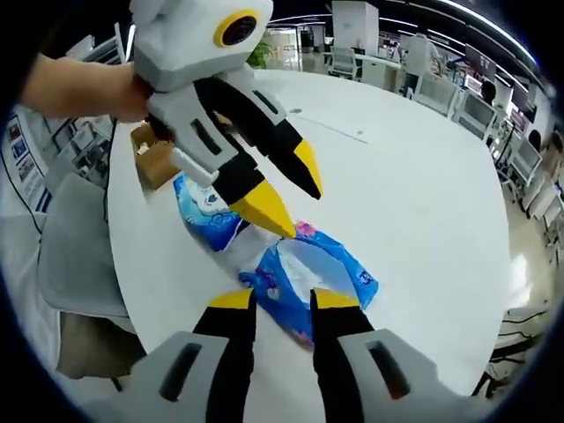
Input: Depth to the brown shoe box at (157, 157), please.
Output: I'd say 31.2 centimetres.
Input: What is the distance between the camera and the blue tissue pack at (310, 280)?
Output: Roughly 15.7 centimetres from the viewpoint.
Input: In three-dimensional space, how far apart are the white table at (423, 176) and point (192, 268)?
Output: Roughly 44.8 centimetres.
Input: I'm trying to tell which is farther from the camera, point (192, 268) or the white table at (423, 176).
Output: The white table at (423, 176) is deeper.
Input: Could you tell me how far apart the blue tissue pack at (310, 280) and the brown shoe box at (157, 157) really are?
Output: Approximately 36.8 centimetres.
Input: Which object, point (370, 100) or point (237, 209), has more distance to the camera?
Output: Point (370, 100) is farther.
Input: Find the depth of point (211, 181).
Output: Somewhere near 9.8 centimetres.
